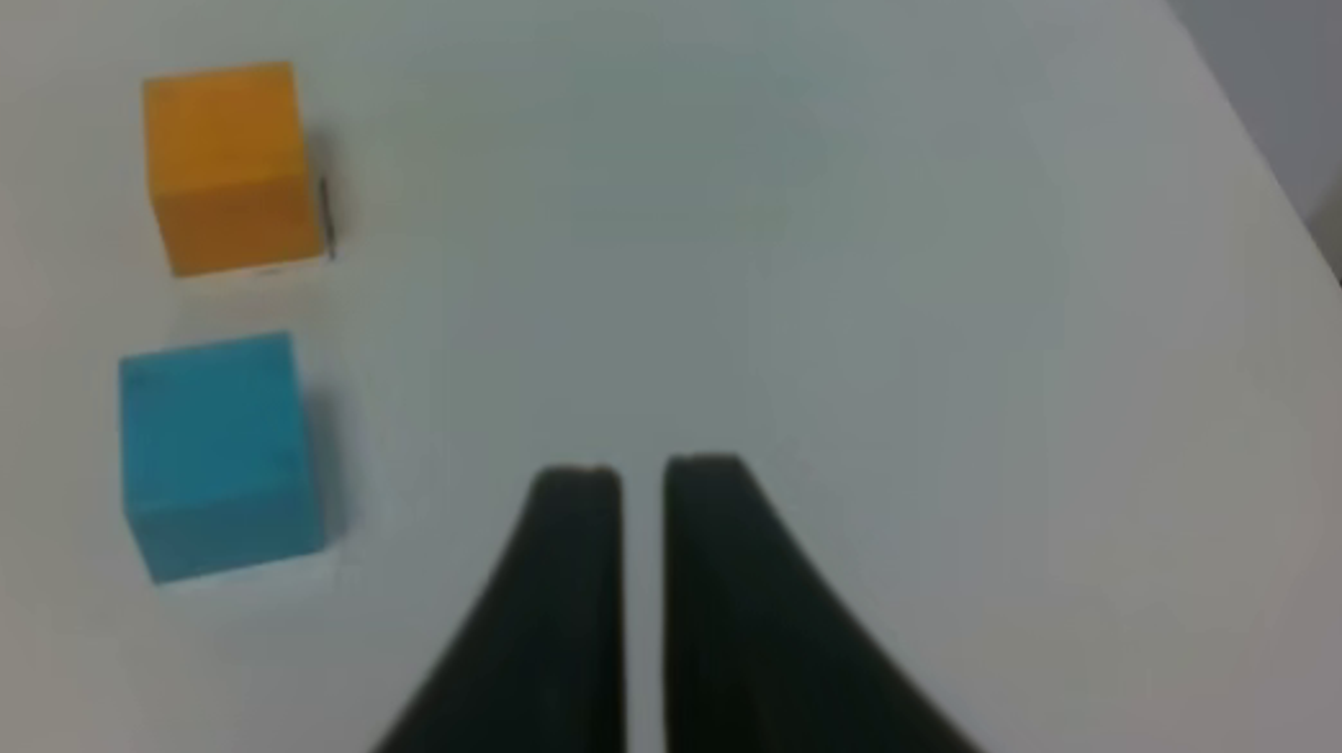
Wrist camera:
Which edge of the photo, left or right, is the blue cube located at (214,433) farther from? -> Right
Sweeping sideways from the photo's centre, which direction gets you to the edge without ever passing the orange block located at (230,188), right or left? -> Right
